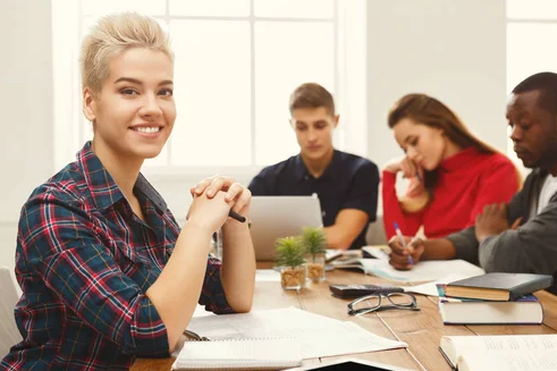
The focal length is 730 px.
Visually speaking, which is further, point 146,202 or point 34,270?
point 146,202

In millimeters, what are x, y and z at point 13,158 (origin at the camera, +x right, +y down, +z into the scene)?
(-1441, -148, 4013)

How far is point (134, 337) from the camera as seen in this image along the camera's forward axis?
115 cm

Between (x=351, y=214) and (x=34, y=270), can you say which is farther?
(x=351, y=214)

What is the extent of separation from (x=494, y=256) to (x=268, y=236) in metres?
0.74

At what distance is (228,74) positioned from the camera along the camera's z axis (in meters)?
4.38

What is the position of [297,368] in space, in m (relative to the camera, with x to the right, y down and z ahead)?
(0.03, 0.25, 1.02)

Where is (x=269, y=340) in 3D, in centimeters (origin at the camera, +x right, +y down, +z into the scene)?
(-1, 25, 120)

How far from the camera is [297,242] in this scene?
1.93 meters

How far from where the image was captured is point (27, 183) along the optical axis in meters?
4.04

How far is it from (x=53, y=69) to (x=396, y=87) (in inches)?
75.2

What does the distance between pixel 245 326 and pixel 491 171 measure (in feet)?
6.41

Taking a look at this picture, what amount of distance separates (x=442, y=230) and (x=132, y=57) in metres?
2.08

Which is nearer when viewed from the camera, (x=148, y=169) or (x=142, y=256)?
(x=142, y=256)

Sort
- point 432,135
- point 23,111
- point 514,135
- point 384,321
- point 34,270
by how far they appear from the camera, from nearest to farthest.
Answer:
point 34,270, point 384,321, point 514,135, point 432,135, point 23,111

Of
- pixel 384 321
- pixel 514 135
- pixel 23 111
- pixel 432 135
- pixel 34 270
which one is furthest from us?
pixel 23 111

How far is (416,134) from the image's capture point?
10.5ft

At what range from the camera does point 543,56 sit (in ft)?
14.9

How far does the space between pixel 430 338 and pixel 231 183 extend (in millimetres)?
484

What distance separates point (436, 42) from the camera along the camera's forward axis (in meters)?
4.22

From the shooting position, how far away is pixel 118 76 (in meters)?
1.39

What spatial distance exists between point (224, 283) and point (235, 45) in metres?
3.01

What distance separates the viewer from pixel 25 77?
4.01 meters
